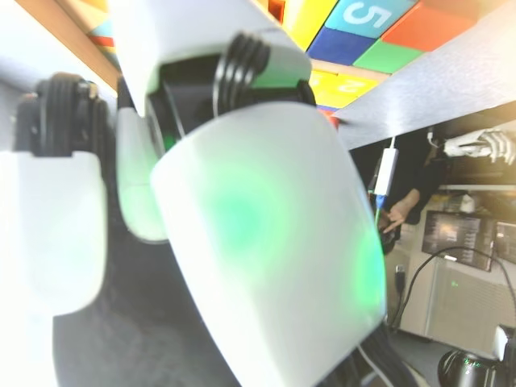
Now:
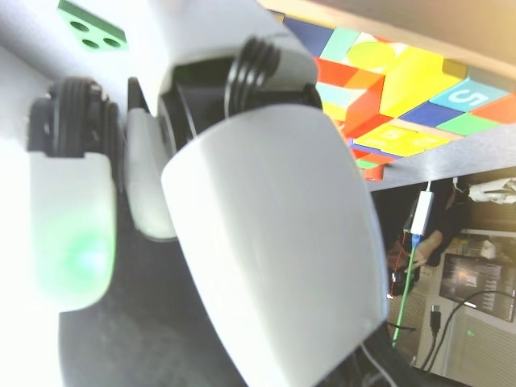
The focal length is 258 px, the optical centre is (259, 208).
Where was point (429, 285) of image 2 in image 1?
[412, 242]
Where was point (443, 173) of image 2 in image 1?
[403, 127]
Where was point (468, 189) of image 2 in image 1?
[444, 144]
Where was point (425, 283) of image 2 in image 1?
[409, 240]
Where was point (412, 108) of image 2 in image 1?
[313, 38]
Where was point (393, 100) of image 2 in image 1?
[289, 31]
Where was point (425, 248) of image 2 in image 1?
[403, 207]
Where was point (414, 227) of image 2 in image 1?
[378, 188]
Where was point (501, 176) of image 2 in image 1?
[475, 127]
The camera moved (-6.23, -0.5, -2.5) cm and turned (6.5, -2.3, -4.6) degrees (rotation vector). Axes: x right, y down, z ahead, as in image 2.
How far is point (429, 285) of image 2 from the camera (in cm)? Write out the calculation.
Match in image 1: (412, 242)
Lens distortion: too large to triangulate
Depth ≈ 224.3 cm
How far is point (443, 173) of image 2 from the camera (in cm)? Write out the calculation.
Match in image 1: (403, 127)
Lens distortion: too large to triangulate
Depth ≈ 41.8 cm
